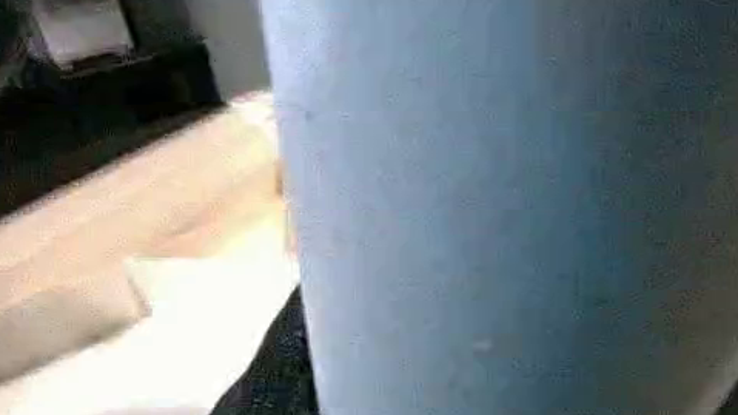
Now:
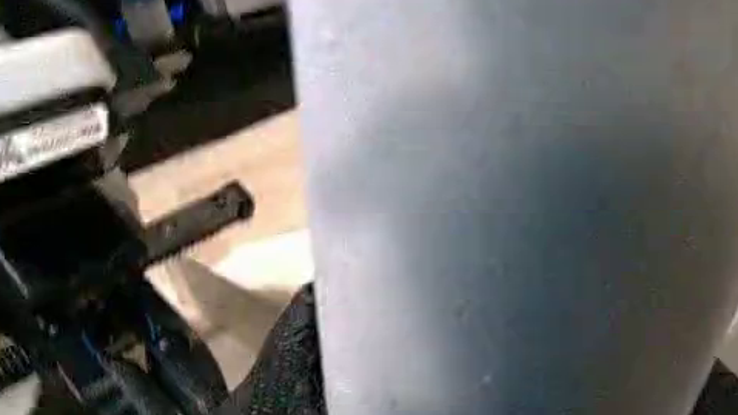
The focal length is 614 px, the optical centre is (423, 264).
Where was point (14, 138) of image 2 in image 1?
out of view
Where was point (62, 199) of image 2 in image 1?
out of view
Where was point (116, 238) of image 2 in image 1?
out of view
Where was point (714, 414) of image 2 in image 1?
on the gripper
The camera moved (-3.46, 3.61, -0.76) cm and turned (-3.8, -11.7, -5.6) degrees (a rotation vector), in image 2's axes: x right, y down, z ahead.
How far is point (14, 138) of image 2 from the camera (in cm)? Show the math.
Same point in image 1: out of view, so can't triangulate
Depth ~ 17.6 cm
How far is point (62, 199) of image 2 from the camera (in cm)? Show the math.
Same point in image 1: out of view, so can't triangulate
Depth ~ 20.3 cm
